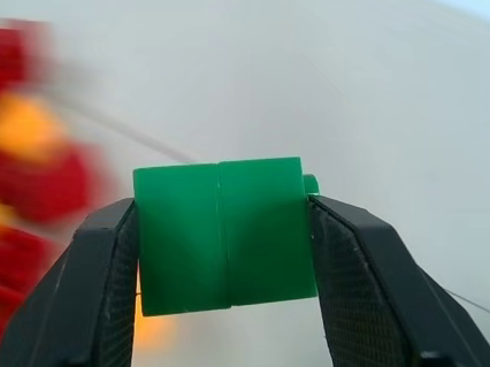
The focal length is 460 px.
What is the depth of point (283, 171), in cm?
10.0
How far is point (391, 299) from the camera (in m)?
0.06
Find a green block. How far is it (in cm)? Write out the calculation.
Location: (262, 192)
Edges: (262, 160), (273, 300)
Size in the image = √((273 - 262)² + (300 - 160)²) = 140 px
Actual size ≈ 3.0 cm
Distance = focal length · actual size / size in the image = 460 · 3.0 / 140 = 9.9 cm
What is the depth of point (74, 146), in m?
0.25
